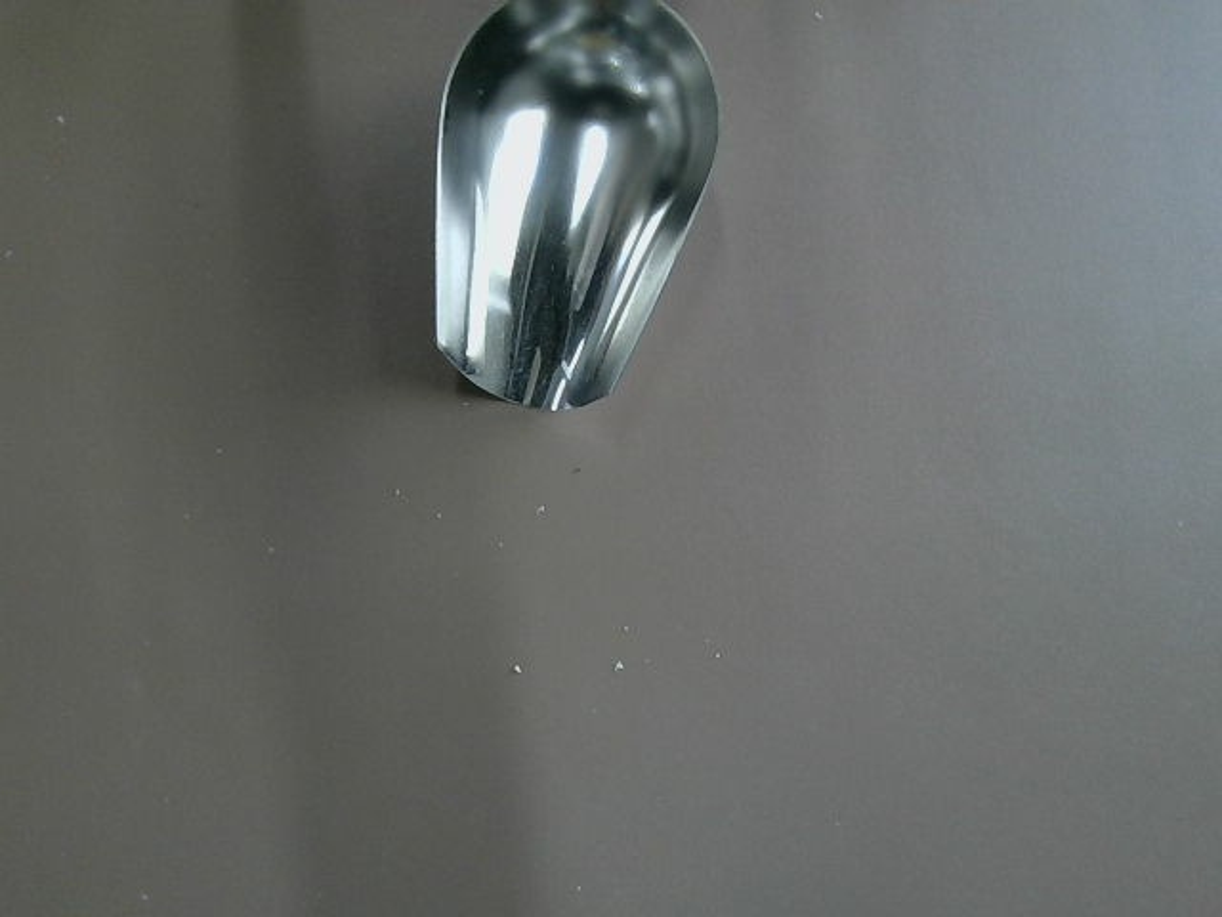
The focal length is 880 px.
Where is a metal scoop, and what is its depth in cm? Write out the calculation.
Pixel: (569, 211)
Edge pixels: (437, 201), (698, 207)
Apparent size = sqrt((698 - 437)**2 + (207 - 201)**2) = 261 px
Physical size ~ 9.2 cm
Distance from the camera = focal length * physical size / apparent size = 880 * 9.2 / 261 = 31.0 cm
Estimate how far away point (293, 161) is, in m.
0.344
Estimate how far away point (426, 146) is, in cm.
34.3
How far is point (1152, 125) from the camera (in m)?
0.336
